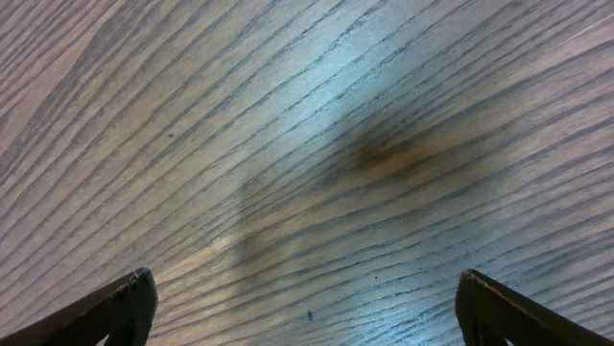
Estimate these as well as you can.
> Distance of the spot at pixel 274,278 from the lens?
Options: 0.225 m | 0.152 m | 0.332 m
0.152 m
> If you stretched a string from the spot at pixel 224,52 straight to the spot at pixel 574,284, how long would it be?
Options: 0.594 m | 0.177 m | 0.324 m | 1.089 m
0.177 m
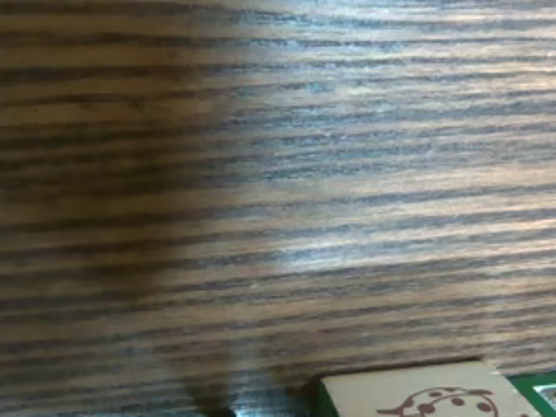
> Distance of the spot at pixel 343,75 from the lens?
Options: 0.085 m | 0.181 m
0.085 m
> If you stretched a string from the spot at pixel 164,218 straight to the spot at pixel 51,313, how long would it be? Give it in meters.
0.022 m
